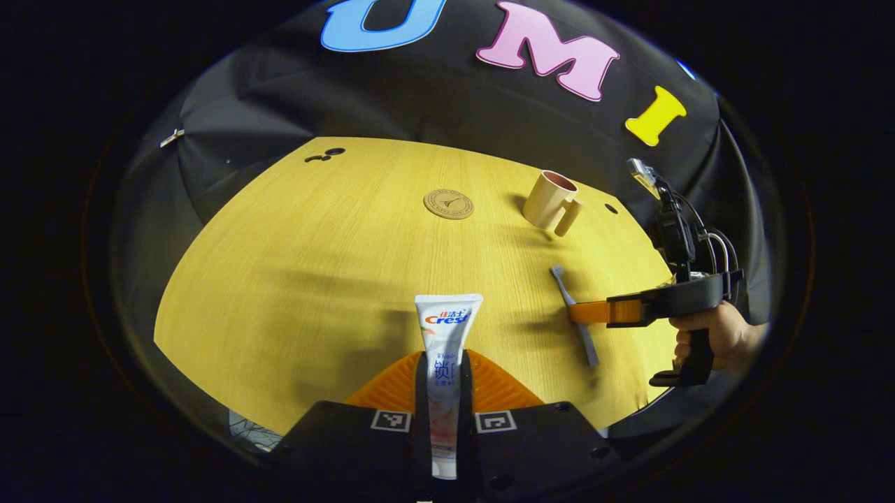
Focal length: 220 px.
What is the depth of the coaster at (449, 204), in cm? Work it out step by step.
Real span: about 9.0 cm
Opposite edges: (424, 204), (473, 204)
Apparent span = 473 - 424 = 49 px
Depth = focal length * real span / apparent span = 220 * 9.0 / 49 = 40.4 cm
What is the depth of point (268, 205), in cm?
29.3
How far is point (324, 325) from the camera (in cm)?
19.8
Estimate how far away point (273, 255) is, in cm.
23.5
